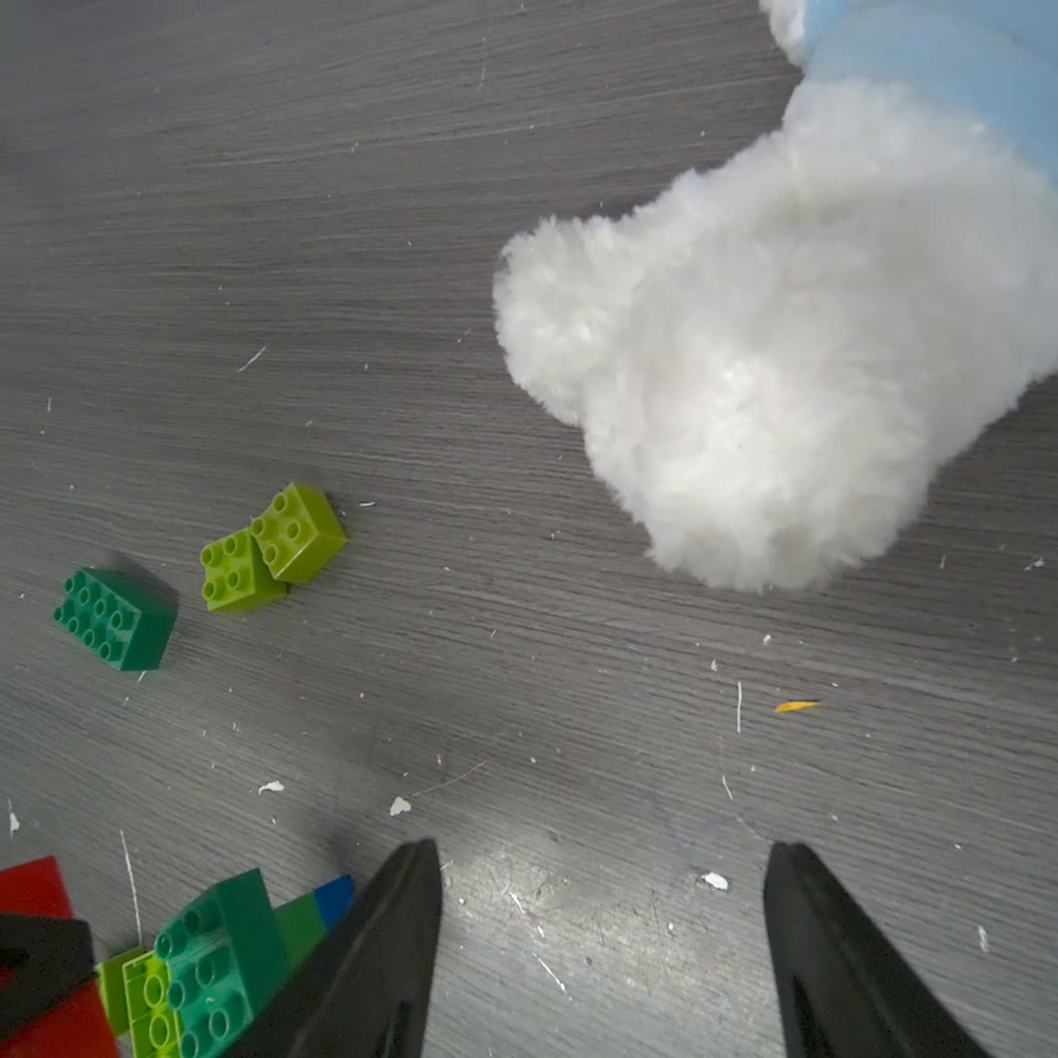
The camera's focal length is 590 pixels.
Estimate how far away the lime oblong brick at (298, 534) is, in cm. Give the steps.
Physical size ≈ 3.6 cm
Edge pixels: (269, 507), (326, 561)
Apparent size = √((326 - 269)² + (561 - 507)²) = 79 px
Distance from the camera = focal length × physical size / apparent size = 590 × 3.6 / 79 = 26.9 cm
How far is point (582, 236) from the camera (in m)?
0.191
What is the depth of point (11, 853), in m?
0.350
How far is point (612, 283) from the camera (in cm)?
18.2
